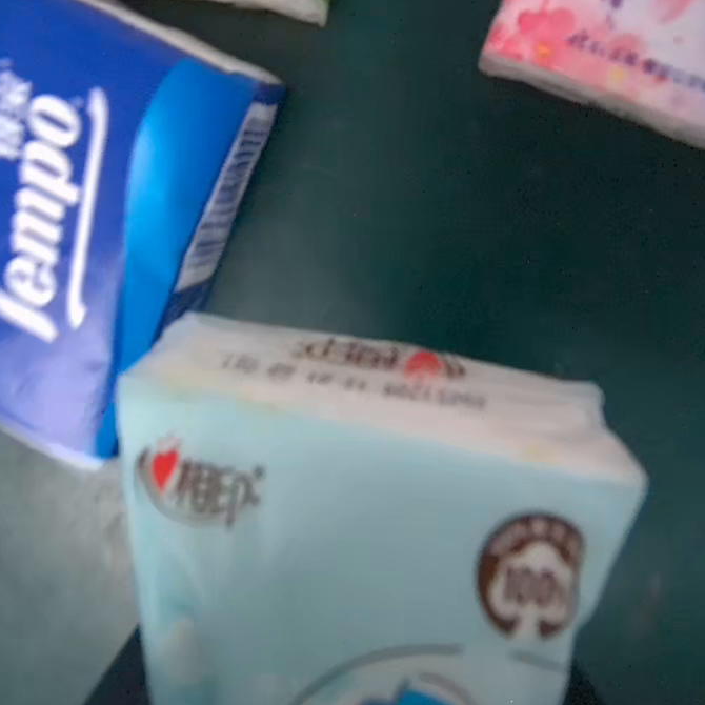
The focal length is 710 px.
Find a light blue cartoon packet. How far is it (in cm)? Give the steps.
Position in the image: (377, 559)
Edge pixels: (137, 602), (600, 602)
Apparent size = 600 - 137 = 463 px
Real size: about 4.3 cm
Distance = focal length * real size / apparent size = 710 * 4.3 / 463 = 6.6 cm
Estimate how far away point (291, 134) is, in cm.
15.2
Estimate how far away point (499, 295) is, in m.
0.15
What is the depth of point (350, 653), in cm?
6.4
